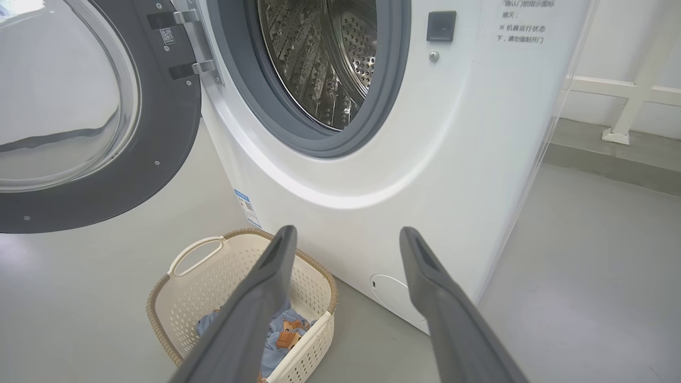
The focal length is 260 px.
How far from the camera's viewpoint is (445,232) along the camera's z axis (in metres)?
0.29

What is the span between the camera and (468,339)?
0.207 ft

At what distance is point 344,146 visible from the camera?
348 millimetres

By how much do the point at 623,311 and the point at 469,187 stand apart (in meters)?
0.50

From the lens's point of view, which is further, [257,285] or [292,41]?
[292,41]

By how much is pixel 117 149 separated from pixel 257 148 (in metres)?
0.21

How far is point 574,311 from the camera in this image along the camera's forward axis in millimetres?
466

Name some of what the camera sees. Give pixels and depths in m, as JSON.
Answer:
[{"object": "perforated steel drum", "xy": [324, 58], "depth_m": 0.625}]

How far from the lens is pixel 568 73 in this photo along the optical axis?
165mm

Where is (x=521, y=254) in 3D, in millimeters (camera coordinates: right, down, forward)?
(407, 95, 579)

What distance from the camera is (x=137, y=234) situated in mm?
768

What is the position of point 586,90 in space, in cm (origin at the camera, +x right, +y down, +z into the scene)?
(78.2, -38.7, 79.4)

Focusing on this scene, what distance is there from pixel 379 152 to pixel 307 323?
0.34 meters

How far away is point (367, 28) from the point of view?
1.851 ft

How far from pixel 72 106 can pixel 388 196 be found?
1.500 feet

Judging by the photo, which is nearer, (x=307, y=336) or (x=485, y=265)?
(x=485, y=265)

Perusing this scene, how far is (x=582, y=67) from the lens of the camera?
801mm

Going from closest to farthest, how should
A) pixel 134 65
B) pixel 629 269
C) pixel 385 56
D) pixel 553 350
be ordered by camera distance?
1. pixel 385 56
2. pixel 134 65
3. pixel 553 350
4. pixel 629 269
